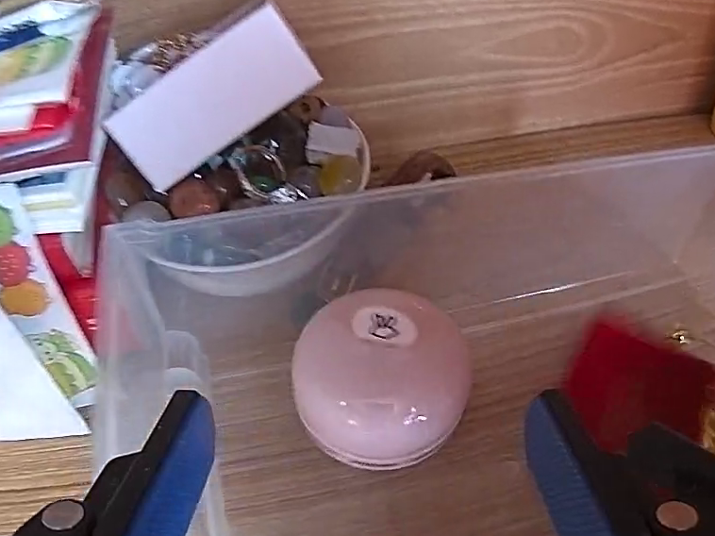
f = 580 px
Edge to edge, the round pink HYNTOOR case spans 6 cm.
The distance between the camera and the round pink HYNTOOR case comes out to 18 cm.
